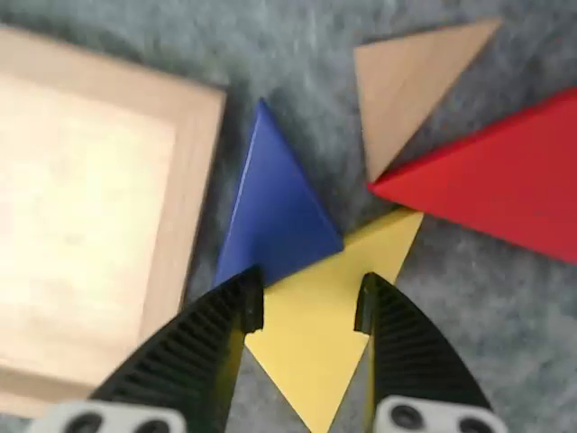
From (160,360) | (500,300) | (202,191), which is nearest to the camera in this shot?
(160,360)

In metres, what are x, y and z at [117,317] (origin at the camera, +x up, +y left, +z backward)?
(-0.035, 0.054, -0.134)

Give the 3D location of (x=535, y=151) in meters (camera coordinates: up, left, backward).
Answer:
(0.015, -0.062, -0.101)

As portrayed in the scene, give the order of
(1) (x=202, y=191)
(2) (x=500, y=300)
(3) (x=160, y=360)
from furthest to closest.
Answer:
(2) (x=500, y=300) > (1) (x=202, y=191) > (3) (x=160, y=360)

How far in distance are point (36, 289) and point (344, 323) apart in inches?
3.86

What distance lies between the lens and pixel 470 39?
0.314ft

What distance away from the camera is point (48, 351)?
14.0cm

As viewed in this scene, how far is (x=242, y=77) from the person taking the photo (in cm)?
10.7

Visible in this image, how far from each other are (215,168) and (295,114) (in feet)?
0.09

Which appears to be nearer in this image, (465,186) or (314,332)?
(465,186)

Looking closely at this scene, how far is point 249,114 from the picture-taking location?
0.11 metres

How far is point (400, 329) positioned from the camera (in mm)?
98

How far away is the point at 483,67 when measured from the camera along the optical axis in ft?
0.35

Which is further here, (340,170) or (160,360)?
(340,170)

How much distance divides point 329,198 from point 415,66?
42mm

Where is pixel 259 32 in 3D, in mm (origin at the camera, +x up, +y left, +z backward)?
(45, 6, -103)

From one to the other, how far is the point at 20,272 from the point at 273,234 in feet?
0.27

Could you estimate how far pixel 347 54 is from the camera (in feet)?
0.34

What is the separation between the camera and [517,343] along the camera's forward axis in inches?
5.44

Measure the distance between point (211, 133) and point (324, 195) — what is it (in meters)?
0.04

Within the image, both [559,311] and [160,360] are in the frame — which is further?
[559,311]

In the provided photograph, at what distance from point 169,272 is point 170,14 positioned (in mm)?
70

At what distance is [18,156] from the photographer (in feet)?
0.36
